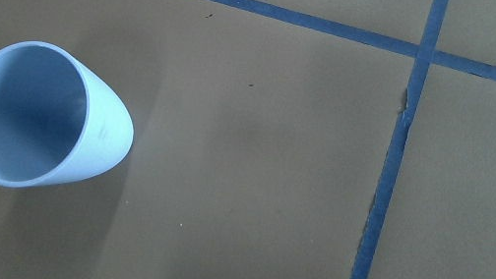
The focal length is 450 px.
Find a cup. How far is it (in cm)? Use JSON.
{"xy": [41, 122], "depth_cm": 31.8}
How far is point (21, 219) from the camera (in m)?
0.34
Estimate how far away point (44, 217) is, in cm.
33.5
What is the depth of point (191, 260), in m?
0.31
